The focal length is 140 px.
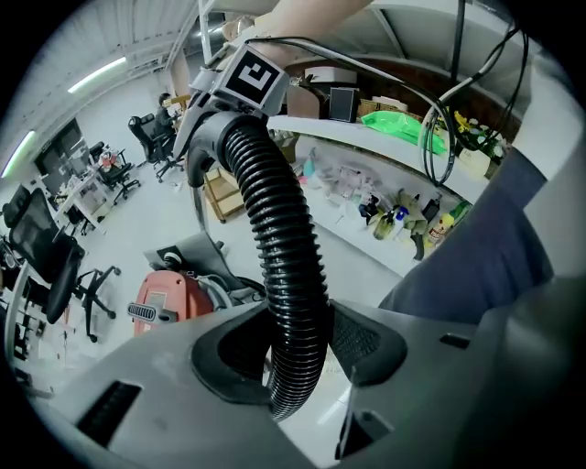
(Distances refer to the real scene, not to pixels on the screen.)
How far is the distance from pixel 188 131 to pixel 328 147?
3.809 ft

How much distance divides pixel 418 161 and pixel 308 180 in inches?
25.46

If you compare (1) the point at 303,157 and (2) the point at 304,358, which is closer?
(2) the point at 304,358

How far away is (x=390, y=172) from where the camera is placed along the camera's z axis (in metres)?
0.843

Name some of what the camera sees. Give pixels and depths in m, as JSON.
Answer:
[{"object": "hose", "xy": [275, 237], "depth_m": 0.071}]

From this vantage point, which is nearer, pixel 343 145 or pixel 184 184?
pixel 343 145

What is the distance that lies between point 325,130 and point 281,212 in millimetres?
485

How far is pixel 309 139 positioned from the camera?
1.139m

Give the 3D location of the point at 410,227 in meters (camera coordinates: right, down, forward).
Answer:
(0.553, -0.028, 0.570)

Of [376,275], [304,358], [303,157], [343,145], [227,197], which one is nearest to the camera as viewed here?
[304,358]

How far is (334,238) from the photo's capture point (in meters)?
0.832

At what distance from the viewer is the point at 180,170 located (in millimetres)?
1700

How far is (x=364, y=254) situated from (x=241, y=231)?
79.0 centimetres

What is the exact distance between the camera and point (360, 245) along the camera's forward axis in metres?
0.626

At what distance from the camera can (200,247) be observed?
0.378 metres

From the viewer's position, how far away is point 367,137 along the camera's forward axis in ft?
1.115

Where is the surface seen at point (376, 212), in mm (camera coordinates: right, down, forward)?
(390, -105, 626)

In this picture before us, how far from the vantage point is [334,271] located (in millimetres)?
703
